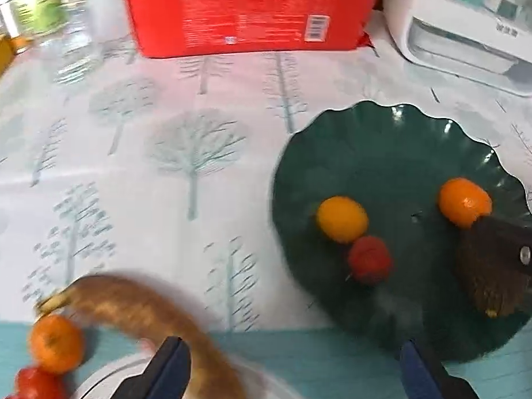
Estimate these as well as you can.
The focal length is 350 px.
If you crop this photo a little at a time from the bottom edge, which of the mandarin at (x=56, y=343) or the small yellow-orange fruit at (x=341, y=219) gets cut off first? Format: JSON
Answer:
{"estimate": "the mandarin"}
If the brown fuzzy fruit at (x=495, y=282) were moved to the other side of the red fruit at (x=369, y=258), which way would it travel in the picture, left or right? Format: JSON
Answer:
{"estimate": "left"}
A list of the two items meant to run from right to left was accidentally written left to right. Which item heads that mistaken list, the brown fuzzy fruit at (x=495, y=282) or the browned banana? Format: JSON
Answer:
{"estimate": "the browned banana"}
